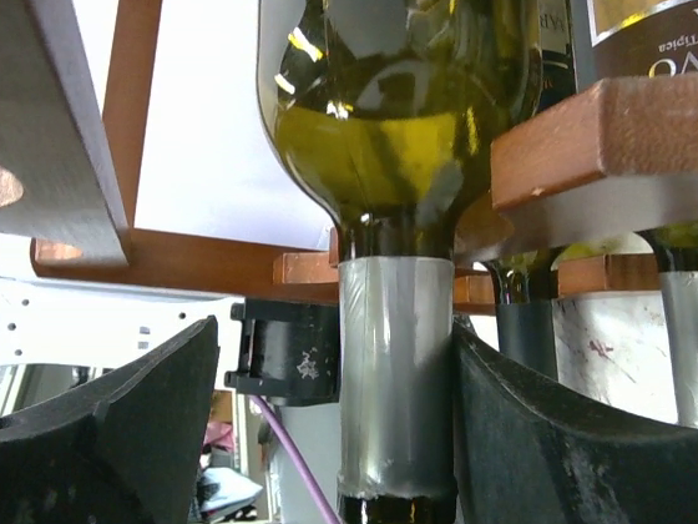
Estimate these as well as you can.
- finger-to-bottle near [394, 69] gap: 78 millimeters
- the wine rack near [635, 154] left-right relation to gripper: right
